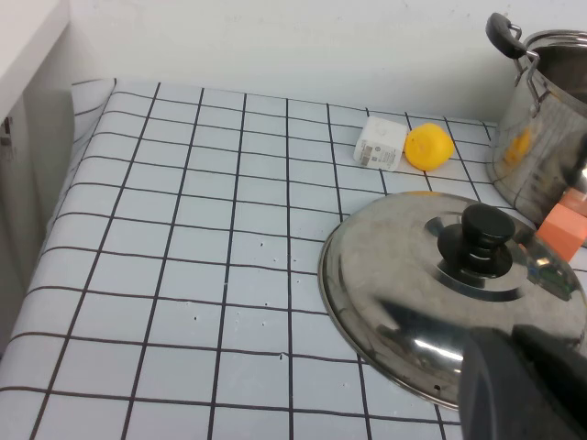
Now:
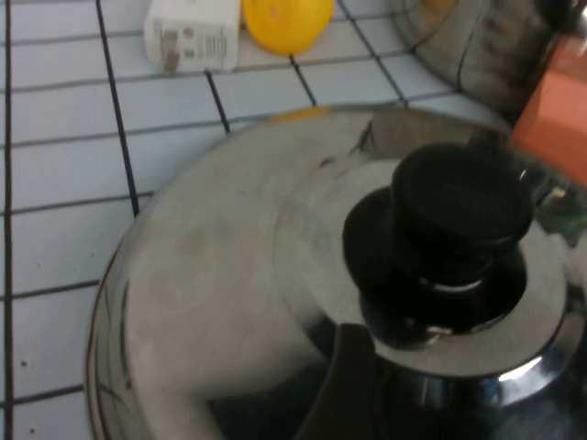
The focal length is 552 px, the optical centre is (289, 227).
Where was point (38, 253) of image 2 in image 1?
[300, 225]
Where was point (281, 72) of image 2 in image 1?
[418, 177]
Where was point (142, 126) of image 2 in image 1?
[347, 187]
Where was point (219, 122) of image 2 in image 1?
[383, 193]
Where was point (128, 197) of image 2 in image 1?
[338, 213]
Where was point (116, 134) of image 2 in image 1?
[334, 187]
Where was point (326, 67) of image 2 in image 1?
[443, 180]
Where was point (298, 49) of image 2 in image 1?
[429, 169]
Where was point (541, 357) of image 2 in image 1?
[503, 291]
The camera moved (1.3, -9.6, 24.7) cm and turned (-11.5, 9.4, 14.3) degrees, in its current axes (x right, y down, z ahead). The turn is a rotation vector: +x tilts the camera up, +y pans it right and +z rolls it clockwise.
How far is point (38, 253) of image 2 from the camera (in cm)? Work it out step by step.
In image 1: (300, 225)
Lens distortion: small
Without the rotation = (300, 225) rotated by (11.5, -9.4, -14.3) degrees = (194, 122)
Parallax in x = 194 − 38 = 156 px
Pixels from centre = 194 − 289 = -95 px
Depth = (focal length × move right − pixels from centre × move ahead) ÷ parallax = (552 × 1.3 − (-95) × 24.7) ÷ 156 = (717.6 − (-2346.5)) ÷ 156 = 3064.1 ÷ 156 = 19.6 cm
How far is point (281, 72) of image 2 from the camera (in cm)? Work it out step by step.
In image 1: (418, 177)
Lens distortion: small
Without the rotation = (418, 177) rotated by (11.5, -9.4, -14.3) degrees = (299, 45)
Parallax in y = 45 − 72 = -27 px
Pixels from centre = 45 − 227 = -182 px
Depth = (focal length × move down − pixels from centre × move ahead) ÷ parallax = (552 × (-9.6) − (-182) × 24.7) ÷ (-27) = (-5299.2 − (-4495.4)) ÷ (-27) = -803.8 ÷ (-27) = 29.8 cm
